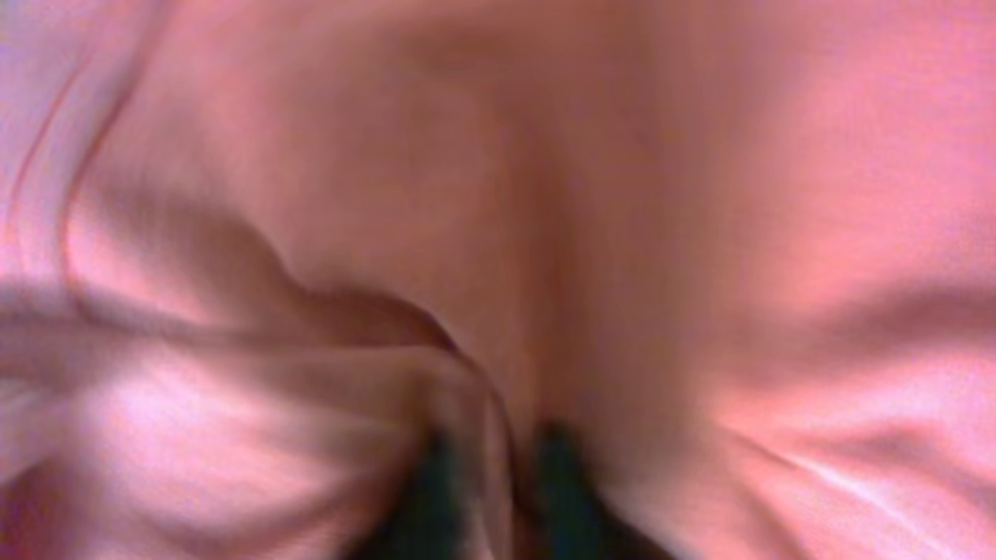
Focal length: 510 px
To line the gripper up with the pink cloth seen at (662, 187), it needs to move 0.031 m to the right.
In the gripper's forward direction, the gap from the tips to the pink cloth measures 0.019 m.
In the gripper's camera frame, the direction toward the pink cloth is up.
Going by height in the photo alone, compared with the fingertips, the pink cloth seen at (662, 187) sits higher.
